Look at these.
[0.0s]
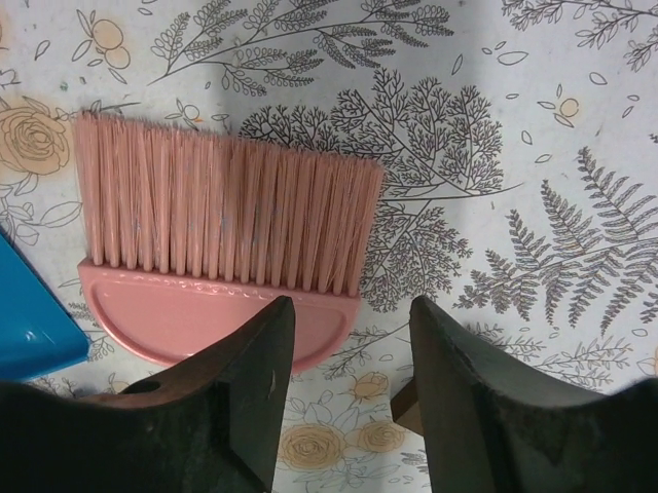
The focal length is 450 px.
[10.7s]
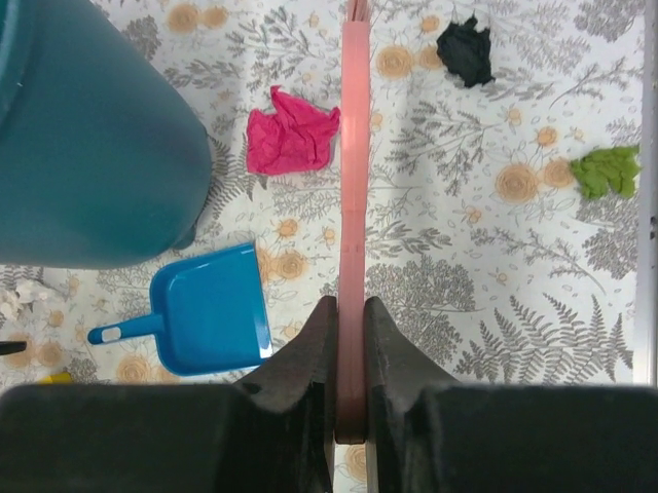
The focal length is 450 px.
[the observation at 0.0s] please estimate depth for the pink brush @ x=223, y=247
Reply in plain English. 195 millimetres, roughly.
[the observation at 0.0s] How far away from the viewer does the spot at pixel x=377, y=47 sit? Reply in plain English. Maybe 162 millimetres.
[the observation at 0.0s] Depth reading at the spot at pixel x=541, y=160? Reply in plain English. That's 181 millimetres.
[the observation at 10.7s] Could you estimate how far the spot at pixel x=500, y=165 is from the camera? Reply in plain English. Estimated at 430 millimetres.
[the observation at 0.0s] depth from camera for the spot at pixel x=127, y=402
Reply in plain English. That's 64 millimetres.
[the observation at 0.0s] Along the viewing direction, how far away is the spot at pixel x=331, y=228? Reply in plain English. About 188 millimetres.
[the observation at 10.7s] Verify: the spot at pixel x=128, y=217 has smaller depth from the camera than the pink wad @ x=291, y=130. yes
